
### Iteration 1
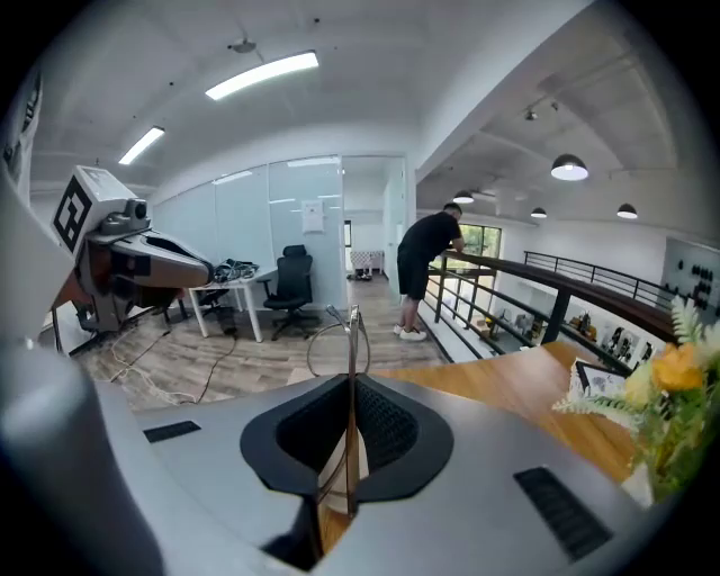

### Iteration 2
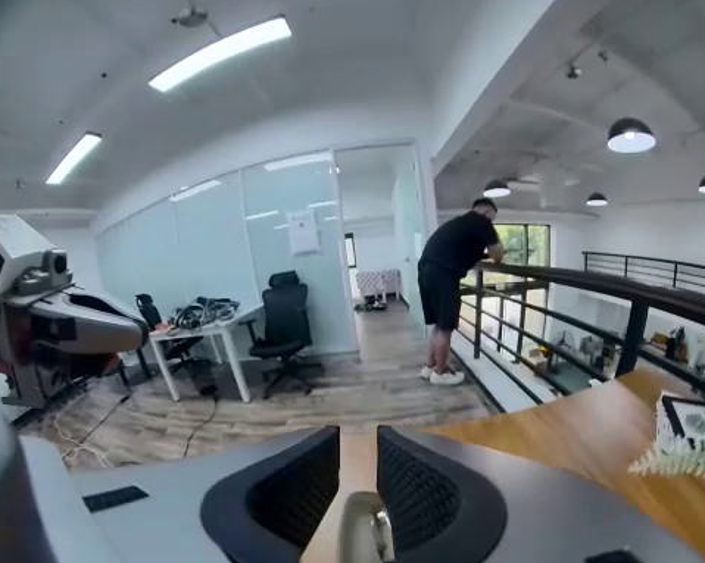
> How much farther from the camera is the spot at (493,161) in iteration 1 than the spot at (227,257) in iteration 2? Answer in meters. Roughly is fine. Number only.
0.5
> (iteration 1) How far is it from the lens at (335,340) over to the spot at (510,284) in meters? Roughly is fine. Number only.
6.9
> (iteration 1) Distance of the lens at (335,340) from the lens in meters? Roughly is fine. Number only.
1.9
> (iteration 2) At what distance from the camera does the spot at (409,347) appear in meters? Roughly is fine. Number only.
2.5
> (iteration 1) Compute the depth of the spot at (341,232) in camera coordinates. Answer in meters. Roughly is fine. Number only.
2.4
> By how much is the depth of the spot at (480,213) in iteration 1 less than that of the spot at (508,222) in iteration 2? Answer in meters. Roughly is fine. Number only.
0.8
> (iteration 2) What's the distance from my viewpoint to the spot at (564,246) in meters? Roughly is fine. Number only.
5.0
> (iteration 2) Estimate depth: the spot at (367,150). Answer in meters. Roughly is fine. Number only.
2.5
